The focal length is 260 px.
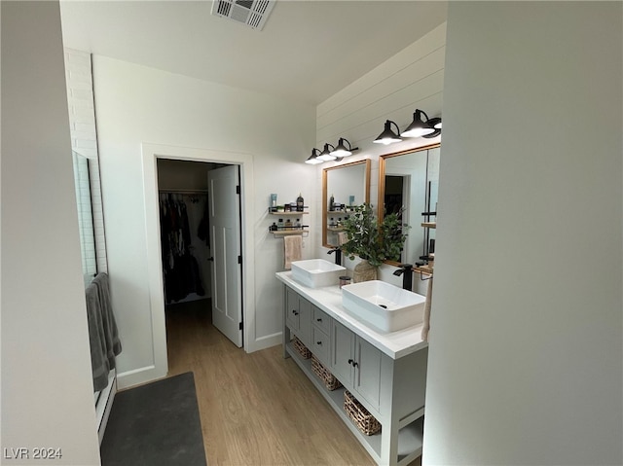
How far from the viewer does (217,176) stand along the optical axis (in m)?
3.04

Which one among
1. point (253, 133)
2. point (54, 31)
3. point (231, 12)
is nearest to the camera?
point (54, 31)

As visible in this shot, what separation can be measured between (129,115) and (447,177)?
8.12 feet

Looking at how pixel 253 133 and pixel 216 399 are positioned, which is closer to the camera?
pixel 216 399

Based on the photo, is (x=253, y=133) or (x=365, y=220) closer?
(x=365, y=220)

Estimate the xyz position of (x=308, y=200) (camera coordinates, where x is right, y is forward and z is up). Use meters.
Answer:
(-0.04, 3.01, 0.37)

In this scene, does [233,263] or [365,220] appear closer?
[365,220]

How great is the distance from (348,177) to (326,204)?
42 centimetres

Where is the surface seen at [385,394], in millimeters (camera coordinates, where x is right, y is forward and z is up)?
(438, 1523, -949)

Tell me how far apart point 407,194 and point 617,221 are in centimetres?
164

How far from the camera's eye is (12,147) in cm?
55

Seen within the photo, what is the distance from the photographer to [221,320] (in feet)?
10.6

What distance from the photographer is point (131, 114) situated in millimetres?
2119

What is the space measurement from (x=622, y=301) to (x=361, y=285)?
1.67 m

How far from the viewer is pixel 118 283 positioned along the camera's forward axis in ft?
7.20

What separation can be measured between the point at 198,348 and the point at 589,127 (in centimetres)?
334

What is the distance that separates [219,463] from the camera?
64.3 inches

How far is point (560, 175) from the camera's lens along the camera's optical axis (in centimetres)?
45

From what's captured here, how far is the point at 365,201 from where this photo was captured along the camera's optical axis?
2330 mm

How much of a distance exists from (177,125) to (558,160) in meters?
2.58

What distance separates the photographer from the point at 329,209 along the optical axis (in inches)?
111

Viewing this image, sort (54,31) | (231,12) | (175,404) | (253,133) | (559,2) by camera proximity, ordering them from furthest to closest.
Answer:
(253,133) > (175,404) > (231,12) > (54,31) > (559,2)

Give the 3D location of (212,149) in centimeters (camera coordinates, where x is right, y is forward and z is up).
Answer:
(-93, 244, 79)
